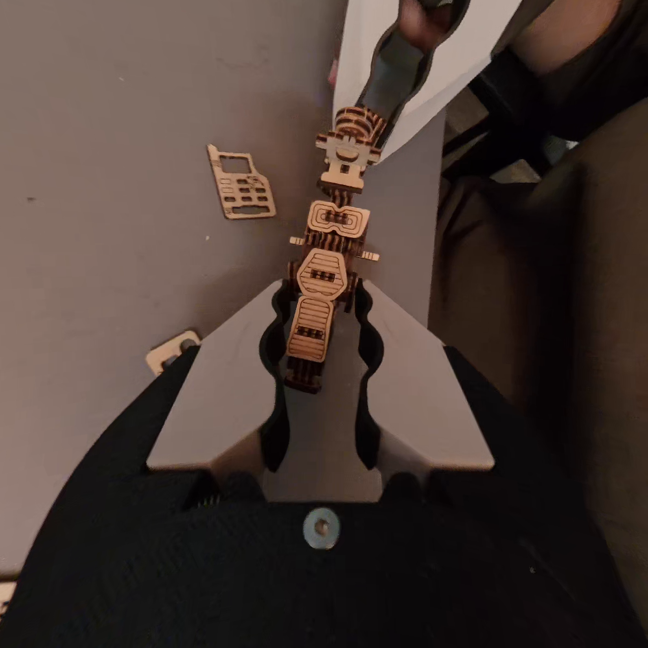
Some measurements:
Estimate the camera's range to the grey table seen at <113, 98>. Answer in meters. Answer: 0.134 m
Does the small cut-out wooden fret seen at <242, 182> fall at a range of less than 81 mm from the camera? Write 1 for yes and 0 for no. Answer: 0
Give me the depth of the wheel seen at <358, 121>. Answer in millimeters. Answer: 124 mm
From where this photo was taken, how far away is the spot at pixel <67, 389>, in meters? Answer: 0.119 m
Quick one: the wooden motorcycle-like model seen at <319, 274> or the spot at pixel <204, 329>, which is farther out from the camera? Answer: The spot at pixel <204, 329>
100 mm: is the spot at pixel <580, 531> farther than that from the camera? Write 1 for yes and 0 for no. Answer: 0
